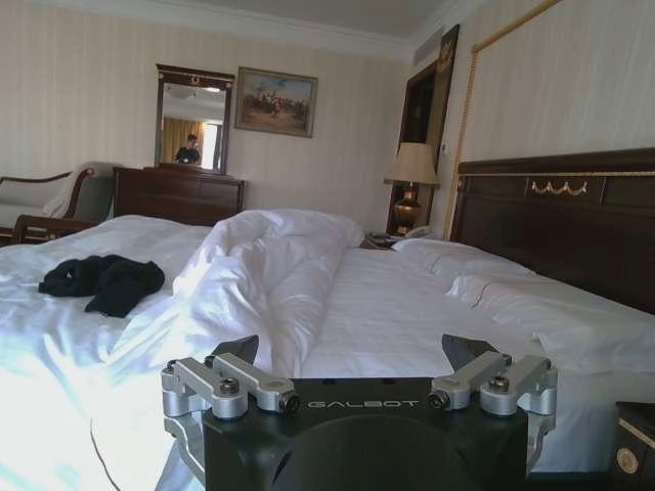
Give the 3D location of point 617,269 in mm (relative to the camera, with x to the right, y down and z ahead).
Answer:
(1026, 63, 1423)

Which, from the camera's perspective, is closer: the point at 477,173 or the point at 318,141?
the point at 477,173

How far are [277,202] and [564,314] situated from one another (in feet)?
11.367

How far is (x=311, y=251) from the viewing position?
48.42 inches

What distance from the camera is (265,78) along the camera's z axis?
158.73 inches

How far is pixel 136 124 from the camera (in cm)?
397.0

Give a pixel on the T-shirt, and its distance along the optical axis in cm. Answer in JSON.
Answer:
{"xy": [103, 281], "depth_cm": 97.3}

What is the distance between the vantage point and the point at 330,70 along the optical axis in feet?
13.476

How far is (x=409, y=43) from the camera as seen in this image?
4.126m

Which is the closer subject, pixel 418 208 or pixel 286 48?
pixel 418 208

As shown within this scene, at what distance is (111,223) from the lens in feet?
6.698

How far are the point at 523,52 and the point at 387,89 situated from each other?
217.3 cm

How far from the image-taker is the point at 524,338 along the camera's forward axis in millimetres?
1150

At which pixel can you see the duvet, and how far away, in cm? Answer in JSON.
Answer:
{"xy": [271, 277], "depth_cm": 102.6}

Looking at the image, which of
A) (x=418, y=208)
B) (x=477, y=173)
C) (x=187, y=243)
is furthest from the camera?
(x=418, y=208)

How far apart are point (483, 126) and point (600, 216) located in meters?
1.228

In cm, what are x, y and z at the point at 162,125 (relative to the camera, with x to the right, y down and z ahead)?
(-164.8, -124.9, 394.9)

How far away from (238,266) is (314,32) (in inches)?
158.48

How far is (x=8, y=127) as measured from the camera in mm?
3834
